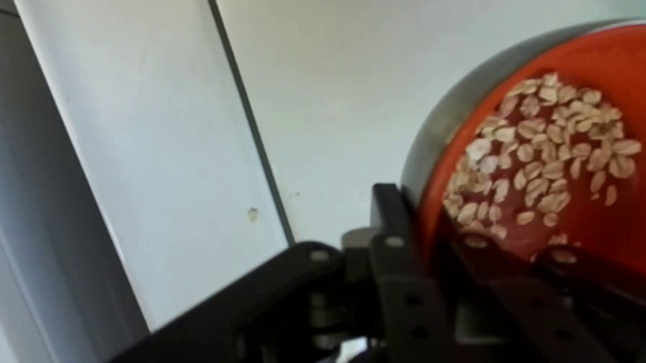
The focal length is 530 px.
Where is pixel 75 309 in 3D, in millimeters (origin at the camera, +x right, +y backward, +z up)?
(-156, -332, -80)

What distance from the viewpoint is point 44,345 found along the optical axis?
0.961ft

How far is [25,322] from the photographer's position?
0.282 meters

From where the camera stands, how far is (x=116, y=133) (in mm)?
254

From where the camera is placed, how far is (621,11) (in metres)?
0.291

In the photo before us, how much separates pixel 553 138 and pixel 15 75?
1.092 feet

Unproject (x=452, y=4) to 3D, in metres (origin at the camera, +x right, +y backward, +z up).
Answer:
(0.066, -0.274, 0.091)

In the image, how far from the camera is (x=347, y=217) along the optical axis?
0.285 m

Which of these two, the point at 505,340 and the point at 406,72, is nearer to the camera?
the point at 505,340

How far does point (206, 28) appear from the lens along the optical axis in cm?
25.4

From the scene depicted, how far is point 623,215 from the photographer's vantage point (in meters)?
0.188

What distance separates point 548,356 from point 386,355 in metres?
0.025

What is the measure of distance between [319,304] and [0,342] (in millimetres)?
222

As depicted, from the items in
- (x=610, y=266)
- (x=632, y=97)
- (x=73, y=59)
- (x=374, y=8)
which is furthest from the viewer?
(x=374, y=8)

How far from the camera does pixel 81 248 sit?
361mm

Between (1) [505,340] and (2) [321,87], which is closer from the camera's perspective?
(1) [505,340]

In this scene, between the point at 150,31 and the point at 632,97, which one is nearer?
the point at 632,97

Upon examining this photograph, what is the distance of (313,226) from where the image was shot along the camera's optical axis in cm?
28.3

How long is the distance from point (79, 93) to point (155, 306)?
11.3 centimetres

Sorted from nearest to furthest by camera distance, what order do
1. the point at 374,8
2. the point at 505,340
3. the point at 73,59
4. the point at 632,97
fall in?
the point at 505,340
the point at 632,97
the point at 73,59
the point at 374,8

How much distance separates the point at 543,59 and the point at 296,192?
0.164 metres

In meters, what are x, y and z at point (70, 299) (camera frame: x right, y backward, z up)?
(-0.158, -0.330, -0.074)

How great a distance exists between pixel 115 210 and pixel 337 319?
0.173 meters
